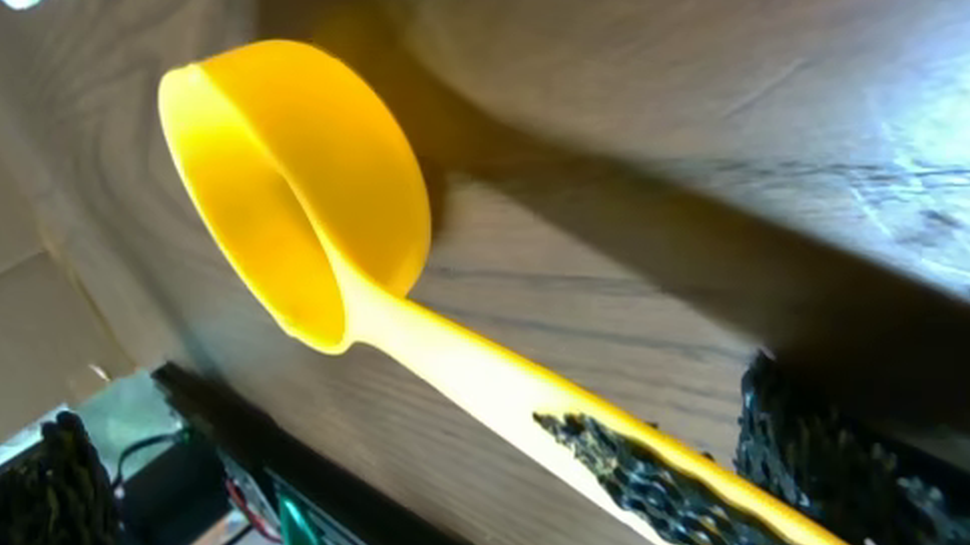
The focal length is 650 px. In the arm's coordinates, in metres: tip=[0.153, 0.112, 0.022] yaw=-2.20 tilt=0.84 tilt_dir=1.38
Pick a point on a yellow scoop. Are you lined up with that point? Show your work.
Yellow scoop: pixel (295, 159)
Going straight down, the gripper lands at: (574, 303)
Error right in the picture ≈ -0.041 m
Error up in the picture ≈ 0.026 m
Picture right, in the arm's axes = (cos(yaw), sin(yaw)) = (cos(-2.20), sin(-2.20)) = (-0.589, -0.808)
Picture up, in the arm's axes = (-sin(yaw), cos(yaw)) = (0.808, -0.589)
Move = error right × picture right + error up × picture up = -0.041 × (-0.589, -0.808) + 0.026 × (0.808, -0.589) = (0.045, 0.018) m
New position = tip + move = (0.153, 0.112) + (0.045, 0.018) = (0.198, 0.130) m
Distance to move = √(0.045² + 0.018²) = 0.048 m
Lined up (within 0.02 m)? 0.048 ≥ 0.02, so no
